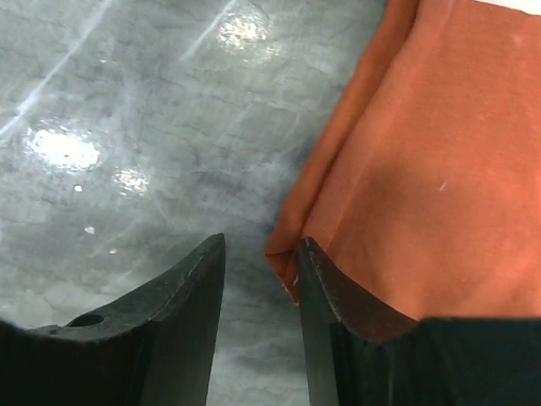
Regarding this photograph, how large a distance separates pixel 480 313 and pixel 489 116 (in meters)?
0.07

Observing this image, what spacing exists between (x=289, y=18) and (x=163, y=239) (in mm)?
89

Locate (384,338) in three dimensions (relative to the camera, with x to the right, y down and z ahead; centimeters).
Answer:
(1.8, 2.1, 6.6)

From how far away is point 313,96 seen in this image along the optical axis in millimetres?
143

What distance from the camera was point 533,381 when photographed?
0.03 meters

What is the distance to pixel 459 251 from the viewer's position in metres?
0.15

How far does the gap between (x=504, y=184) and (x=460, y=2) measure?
0.06 meters

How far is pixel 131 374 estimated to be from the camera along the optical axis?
60 mm

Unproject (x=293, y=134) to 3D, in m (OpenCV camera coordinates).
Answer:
(0.008, -0.024, 0.146)

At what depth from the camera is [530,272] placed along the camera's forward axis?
0.15 meters

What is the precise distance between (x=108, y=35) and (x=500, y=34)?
13.0 cm

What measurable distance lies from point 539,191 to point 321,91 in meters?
0.09

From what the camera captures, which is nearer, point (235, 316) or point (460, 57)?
point (460, 57)

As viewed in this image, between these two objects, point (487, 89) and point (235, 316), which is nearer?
point (487, 89)

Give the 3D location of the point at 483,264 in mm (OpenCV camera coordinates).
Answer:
(77, 22, 150)

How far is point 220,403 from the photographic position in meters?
0.17

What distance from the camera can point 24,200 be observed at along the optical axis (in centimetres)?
14.9

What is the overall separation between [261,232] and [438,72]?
0.08 m

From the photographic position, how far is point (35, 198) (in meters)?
0.15

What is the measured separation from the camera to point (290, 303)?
0.16 meters
